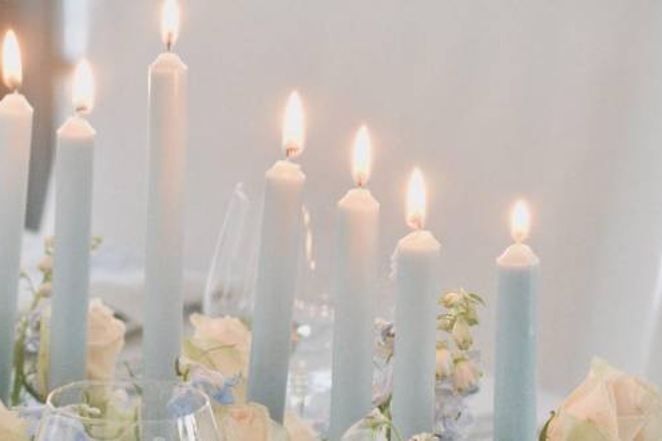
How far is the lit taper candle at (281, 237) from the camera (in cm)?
126.4
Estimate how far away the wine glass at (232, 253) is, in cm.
164.7
